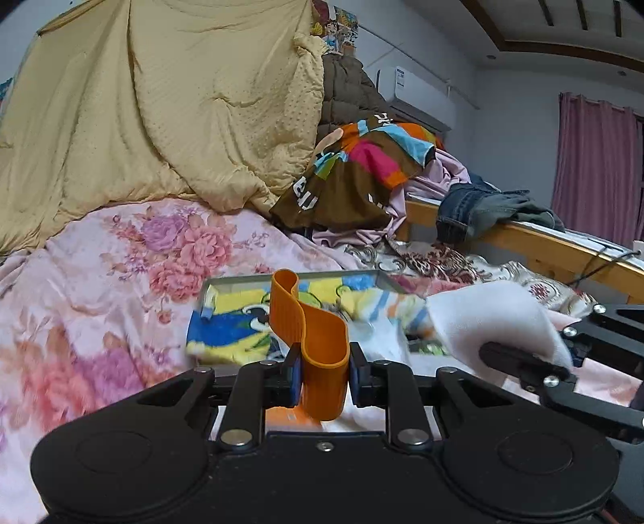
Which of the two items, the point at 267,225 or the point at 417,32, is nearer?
the point at 267,225

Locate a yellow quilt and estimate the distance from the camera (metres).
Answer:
(160, 100), 0.762 metres

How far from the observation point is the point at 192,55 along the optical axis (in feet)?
2.719

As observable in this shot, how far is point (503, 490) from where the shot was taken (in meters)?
0.037

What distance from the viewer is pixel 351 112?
2.963 feet

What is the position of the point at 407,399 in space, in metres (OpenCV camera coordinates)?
(0.023, 0.034, 0.078)

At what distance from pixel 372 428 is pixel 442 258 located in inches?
18.39

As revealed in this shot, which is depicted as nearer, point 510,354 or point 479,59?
point 510,354

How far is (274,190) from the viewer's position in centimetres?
83.5

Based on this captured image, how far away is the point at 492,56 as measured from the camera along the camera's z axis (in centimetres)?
199.5

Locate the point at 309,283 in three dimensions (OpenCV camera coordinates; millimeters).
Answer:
(-31, 9, 590)

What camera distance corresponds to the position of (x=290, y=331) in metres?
0.166

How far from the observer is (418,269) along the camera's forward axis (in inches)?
23.40

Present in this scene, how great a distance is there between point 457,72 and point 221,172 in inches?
101.67

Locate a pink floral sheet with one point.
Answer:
(120, 262)

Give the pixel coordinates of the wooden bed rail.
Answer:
[564, 246]

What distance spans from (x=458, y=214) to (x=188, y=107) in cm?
91.9

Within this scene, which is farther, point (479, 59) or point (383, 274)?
point (479, 59)

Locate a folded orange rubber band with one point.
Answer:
(310, 327)

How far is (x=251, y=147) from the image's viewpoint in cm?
93.4

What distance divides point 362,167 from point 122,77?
872 mm

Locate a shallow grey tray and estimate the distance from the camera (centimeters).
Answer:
[241,282], 54.9 centimeters

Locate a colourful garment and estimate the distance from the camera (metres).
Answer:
[362,169], 0.744 metres
